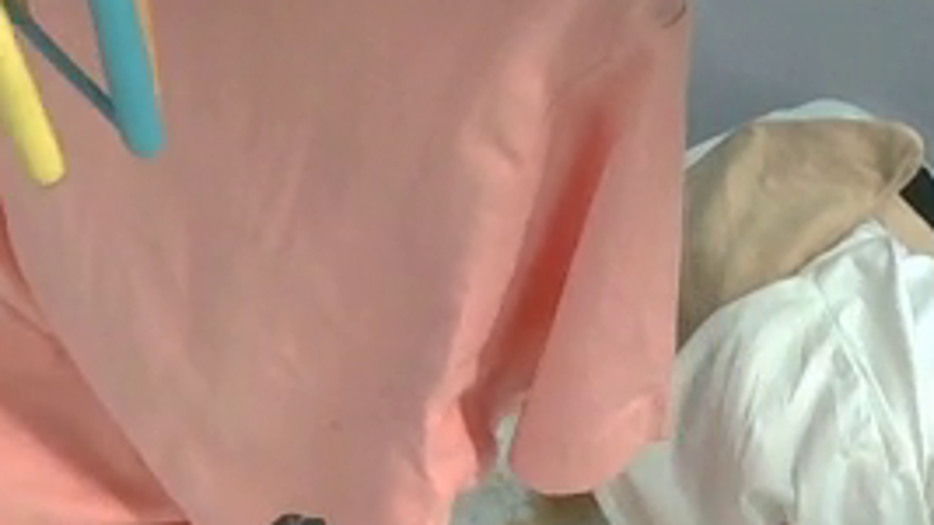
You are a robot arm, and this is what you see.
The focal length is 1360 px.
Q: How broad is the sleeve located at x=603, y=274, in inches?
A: Roughly 1.7 in.
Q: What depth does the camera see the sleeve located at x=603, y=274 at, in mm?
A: Roughly 425 mm.
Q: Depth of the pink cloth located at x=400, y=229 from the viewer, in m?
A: Roughly 0.441 m.
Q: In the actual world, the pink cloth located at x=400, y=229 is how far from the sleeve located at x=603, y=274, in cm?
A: Roughly 6.9 cm.
